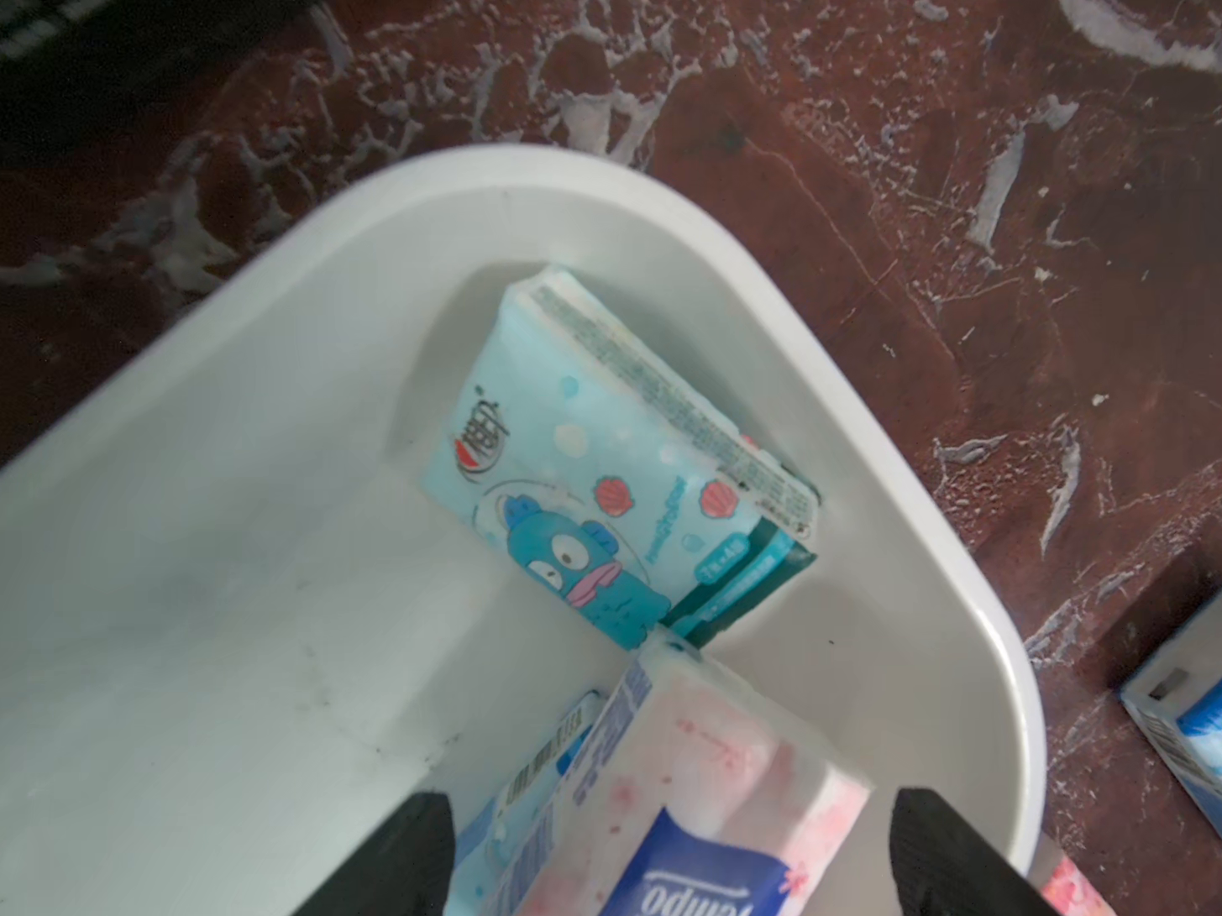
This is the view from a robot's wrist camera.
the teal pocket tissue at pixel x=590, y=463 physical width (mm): 69
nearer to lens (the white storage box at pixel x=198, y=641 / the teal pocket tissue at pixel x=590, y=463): teal pocket tissue
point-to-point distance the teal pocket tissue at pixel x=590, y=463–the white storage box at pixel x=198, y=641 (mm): 115
